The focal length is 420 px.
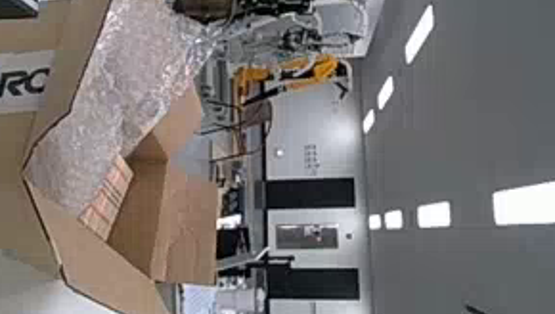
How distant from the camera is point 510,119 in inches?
138.88

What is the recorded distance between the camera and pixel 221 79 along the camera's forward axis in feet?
18.10

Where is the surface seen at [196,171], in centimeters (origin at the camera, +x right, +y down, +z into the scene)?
(-84.3, 14.8, 420.1)

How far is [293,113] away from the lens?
1022.7 centimetres

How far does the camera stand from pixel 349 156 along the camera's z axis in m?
9.84

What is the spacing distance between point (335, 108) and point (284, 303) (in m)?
4.82

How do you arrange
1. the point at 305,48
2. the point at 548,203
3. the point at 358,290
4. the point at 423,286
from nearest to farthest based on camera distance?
the point at 548,203 → the point at 305,48 → the point at 423,286 → the point at 358,290

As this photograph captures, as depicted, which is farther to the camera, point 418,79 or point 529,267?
point 418,79

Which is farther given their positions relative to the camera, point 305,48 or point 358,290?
point 358,290

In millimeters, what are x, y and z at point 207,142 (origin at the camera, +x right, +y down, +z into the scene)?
(-811, -163, 4713)

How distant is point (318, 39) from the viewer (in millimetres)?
4197

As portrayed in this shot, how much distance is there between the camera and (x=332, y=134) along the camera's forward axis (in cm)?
997.6

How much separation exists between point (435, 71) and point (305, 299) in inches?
250.26

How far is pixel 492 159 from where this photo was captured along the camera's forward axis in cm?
384.1

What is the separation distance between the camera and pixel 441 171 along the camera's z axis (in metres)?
5.21

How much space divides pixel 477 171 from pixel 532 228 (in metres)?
1.06

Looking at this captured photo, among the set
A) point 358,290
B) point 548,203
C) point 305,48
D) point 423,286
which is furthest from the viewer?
point 358,290

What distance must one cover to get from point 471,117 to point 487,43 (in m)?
0.74

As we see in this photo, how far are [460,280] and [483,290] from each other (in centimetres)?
57.1

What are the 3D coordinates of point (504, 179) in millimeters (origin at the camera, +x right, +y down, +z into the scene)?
(1885, 189, 3632)

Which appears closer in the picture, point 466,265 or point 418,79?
point 466,265

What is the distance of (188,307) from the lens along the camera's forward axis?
1207mm

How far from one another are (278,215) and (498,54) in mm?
7012
